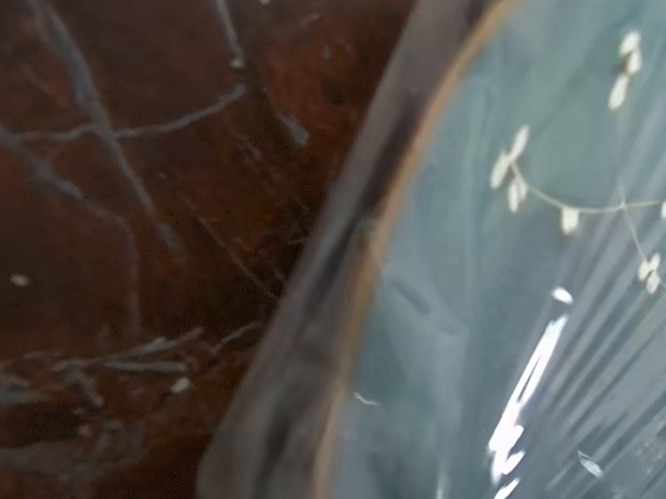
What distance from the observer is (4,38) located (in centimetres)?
6.8

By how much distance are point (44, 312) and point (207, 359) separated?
0.026m

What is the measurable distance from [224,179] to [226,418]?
0.040 meters

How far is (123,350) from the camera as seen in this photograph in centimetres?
8.2

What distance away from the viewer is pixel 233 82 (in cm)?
8.6

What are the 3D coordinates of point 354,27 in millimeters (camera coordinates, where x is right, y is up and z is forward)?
(5, 39, 98)

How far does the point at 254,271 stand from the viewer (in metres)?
0.093

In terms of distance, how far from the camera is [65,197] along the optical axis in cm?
7.4

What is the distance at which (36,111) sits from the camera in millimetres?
71

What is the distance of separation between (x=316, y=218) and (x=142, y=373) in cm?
3.9

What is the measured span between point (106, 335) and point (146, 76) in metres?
0.036

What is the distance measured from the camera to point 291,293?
9.9 centimetres

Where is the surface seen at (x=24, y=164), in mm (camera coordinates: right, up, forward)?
(-39, 10, 71)

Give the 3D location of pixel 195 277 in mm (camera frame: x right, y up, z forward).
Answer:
(-22, -5, 87)

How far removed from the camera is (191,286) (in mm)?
87

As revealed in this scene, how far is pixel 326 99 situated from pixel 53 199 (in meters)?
0.048

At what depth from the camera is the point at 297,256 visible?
0.098 meters
